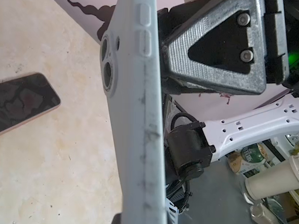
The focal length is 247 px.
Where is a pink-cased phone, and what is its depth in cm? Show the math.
Location: (11, 103)
Endpoints: (1, 80), (21, 125)
Apparent span = √((21 − 1)² + (125 − 80)²) = 49 px
Actual span ≈ 7.8 cm
Distance = focal length × actual span / apparent span = 247 × 7.8 / 49 = 39.3 cm
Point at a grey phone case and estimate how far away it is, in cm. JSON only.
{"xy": [143, 125], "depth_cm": 6.9}
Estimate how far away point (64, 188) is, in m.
0.381
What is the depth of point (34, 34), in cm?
52.5
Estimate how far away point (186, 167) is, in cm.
44.8
